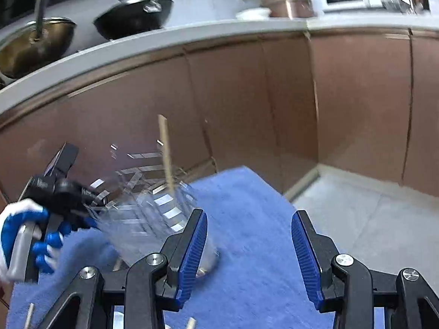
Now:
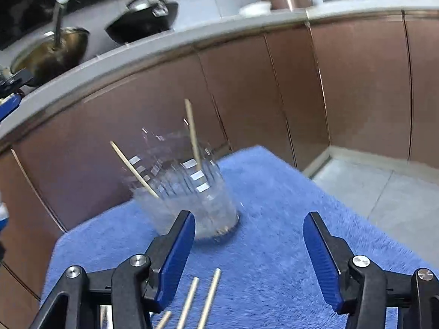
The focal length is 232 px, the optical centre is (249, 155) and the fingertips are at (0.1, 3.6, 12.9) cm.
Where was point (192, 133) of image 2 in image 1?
[165, 154]
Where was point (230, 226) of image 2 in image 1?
[207, 268]
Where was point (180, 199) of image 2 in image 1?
[153, 226]
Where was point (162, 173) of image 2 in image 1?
[131, 197]
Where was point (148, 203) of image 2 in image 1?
[116, 230]
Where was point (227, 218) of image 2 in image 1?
[204, 257]
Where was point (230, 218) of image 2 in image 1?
[209, 257]
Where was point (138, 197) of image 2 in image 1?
[105, 223]
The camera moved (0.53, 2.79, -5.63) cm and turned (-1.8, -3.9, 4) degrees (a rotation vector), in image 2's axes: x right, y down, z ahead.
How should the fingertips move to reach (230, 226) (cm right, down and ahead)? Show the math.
Same point in image 1: (207, 268)
Lens distortion: too large to triangulate
Depth ≈ 33.5 cm
Right of the camera ≈ -2.9 cm
Down from the camera ≈ 10.6 cm
From the fingertips = (right, down, depth) - fingertips = (-2.9, 10.6, 33.5) - (0.1, 3.6, 12.9) = (-3.0, 7.0, 20.6) cm
Between the fingers? no
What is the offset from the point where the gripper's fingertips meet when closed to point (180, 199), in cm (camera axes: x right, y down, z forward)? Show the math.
Same point in image 1: (153, 226)
Lens distortion: too large to triangulate
Depth ≈ 29.7 cm
Right of the camera ≈ -9.2 cm
Down from the camera ≈ 5.9 cm
From the fingertips = (right, down, depth) - fingertips = (-9.2, 5.9, 29.7) - (0.1, 3.6, 12.9) = (-9.3, 2.3, 16.8) cm
Between the fingers? no
